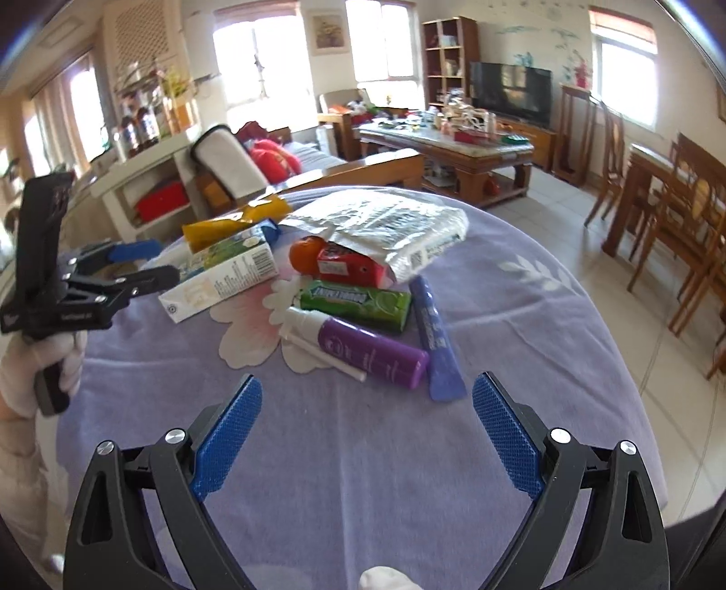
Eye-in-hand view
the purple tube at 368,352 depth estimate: 0.164m
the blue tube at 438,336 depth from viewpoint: 0.185m
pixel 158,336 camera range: 0.225m
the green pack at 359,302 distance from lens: 0.205m
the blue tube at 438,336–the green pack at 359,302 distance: 0.062m
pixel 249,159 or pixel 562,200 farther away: pixel 562,200
